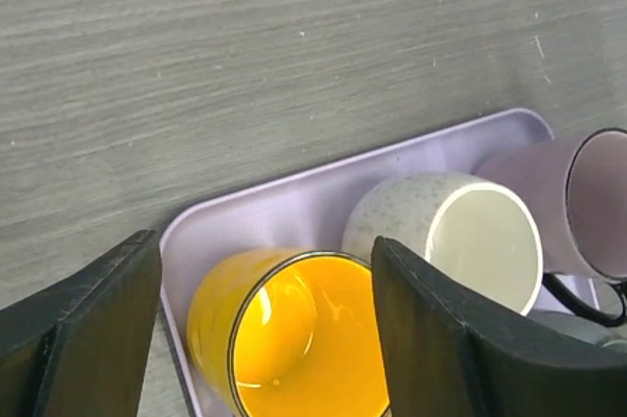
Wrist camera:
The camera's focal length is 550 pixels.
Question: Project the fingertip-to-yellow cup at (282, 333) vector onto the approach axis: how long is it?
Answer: About 48 mm.

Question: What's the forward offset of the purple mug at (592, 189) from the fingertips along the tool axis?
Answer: About 143 mm, forward only.

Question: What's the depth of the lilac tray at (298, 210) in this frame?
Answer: Roughly 330 mm from the viewpoint.

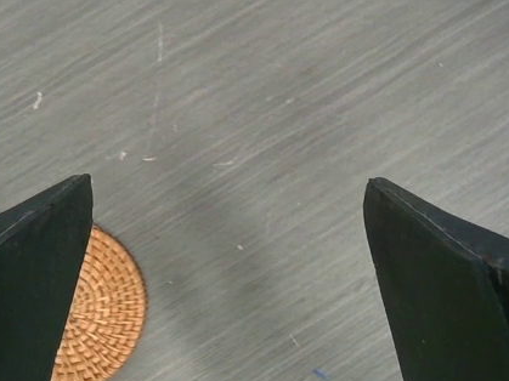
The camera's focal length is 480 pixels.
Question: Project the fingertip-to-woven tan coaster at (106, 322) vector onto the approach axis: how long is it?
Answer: About 12 mm.

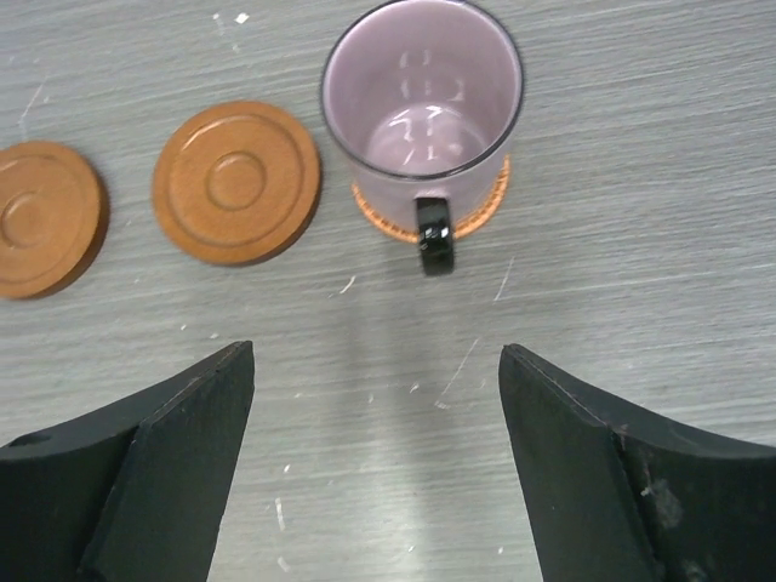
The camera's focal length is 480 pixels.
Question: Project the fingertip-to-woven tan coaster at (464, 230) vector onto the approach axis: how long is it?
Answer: About 127 mm.

